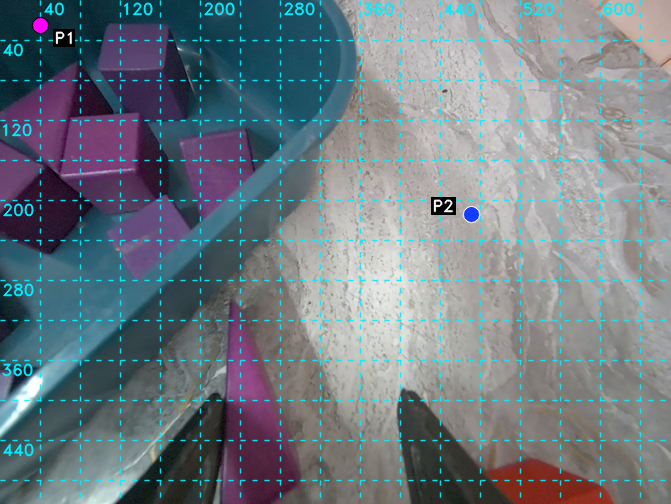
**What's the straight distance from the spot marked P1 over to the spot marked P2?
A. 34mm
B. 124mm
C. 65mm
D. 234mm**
D.

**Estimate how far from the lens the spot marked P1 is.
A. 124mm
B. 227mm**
A.

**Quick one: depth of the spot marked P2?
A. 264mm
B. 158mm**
B.

